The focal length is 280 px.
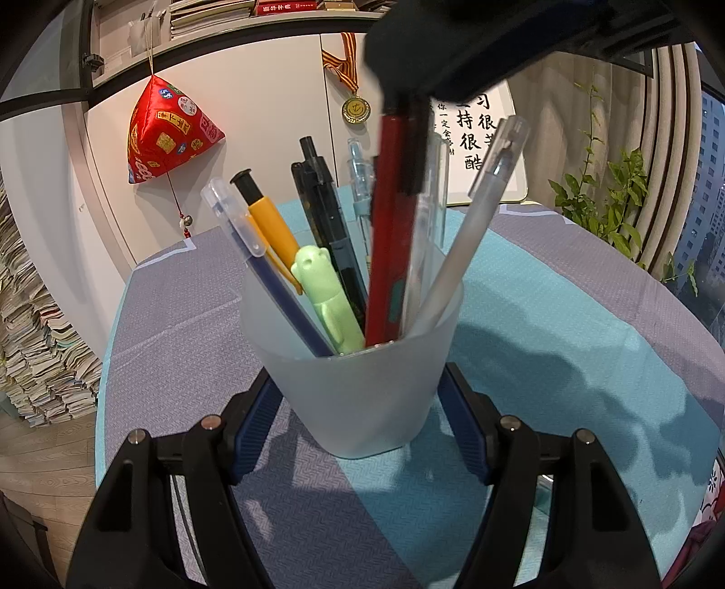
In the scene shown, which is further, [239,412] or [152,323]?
[152,323]

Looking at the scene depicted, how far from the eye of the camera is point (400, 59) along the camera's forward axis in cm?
3.7

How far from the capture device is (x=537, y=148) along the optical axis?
64.6cm

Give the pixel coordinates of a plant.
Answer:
(608, 195)

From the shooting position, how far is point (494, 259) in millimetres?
249

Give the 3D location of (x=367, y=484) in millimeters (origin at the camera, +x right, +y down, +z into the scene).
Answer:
(2, 95, 116)

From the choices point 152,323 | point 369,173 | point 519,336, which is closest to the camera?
point 369,173

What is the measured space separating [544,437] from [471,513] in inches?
2.67

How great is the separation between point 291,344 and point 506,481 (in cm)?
9.4

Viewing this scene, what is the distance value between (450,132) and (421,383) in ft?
1.121

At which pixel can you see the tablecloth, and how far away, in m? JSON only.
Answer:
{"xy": [565, 318], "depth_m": 0.184}

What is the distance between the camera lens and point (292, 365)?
0.227 ft

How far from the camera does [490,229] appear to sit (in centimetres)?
29.0

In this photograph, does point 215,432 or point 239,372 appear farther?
point 239,372

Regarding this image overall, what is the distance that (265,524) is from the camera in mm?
97

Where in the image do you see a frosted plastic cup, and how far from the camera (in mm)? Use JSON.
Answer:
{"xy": [353, 384], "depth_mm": 74}

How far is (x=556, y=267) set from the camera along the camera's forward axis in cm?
23.3

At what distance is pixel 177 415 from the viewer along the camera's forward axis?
143mm

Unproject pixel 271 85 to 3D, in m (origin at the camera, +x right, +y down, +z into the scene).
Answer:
(-0.184, -0.418, 0.414)

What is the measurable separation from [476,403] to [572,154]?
0.895 m

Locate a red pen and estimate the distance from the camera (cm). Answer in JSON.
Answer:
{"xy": [390, 235], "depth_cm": 8.3}
